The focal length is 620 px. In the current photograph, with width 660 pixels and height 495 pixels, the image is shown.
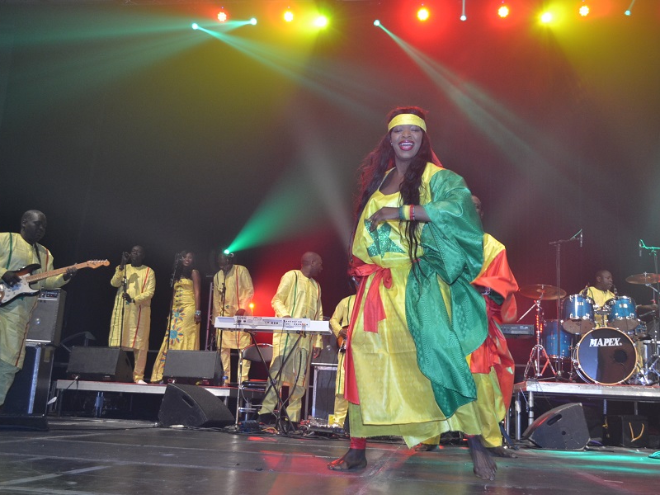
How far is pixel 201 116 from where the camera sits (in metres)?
11.0

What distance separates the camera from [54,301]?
273 inches

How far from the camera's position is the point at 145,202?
1087 cm

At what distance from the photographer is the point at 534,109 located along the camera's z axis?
407 inches

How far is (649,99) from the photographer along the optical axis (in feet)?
33.1

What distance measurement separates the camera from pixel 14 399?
6400 mm

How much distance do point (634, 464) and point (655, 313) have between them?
3920 millimetres

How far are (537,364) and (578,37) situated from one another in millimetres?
5322

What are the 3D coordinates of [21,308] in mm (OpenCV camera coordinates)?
(-2910, 573, 5951)

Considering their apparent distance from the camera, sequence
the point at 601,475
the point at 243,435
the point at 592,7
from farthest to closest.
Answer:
the point at 592,7 > the point at 243,435 > the point at 601,475

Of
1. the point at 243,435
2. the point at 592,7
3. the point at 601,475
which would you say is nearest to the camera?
the point at 601,475

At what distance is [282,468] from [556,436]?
12.6 feet

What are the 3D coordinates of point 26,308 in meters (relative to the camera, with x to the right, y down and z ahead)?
(-2.89, 0.59, 6.01)

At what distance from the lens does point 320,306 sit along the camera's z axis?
8092 mm

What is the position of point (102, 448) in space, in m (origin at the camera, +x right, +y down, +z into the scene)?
(-1.27, 1.13, 3.52)

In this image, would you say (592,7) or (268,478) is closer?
(268,478)

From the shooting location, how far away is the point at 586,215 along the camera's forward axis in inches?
409

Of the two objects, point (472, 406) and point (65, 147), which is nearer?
point (472, 406)

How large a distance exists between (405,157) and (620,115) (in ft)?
27.7

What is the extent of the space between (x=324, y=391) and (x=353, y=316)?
16.3ft

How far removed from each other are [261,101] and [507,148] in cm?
434

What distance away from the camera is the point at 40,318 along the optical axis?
6.79 metres
